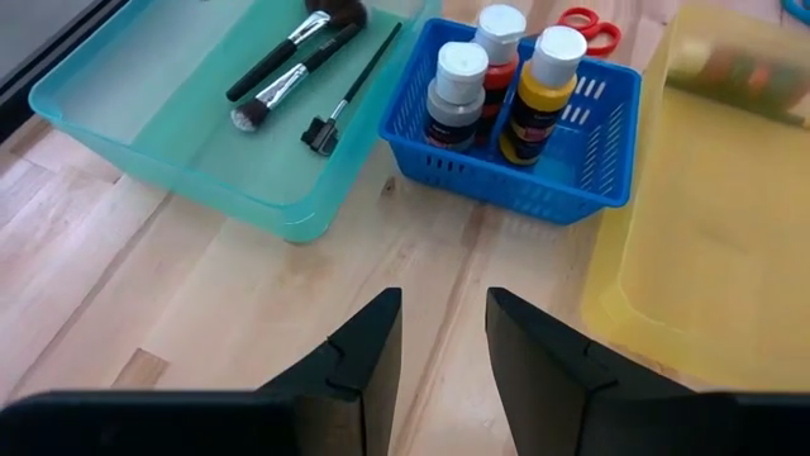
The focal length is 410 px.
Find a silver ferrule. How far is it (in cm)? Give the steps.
Pixel: (271, 95)
Edge pixels: (264, 103), (302, 65)
Apparent size = sqrt((302 - 264)**2 + (103 - 65)**2) = 54 px
Physical size ~ 4.4 cm
Depth = focal length * physical size / apparent size = 410 * 4.4 / 54 = 33.4 cm
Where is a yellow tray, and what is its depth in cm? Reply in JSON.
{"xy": [696, 298], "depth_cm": 27.0}
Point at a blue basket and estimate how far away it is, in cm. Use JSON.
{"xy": [549, 194], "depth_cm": 24.6}
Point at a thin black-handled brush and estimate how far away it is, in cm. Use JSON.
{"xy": [248, 115], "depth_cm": 30.5}
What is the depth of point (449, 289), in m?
0.267
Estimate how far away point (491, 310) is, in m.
0.099
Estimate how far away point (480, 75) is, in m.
0.213
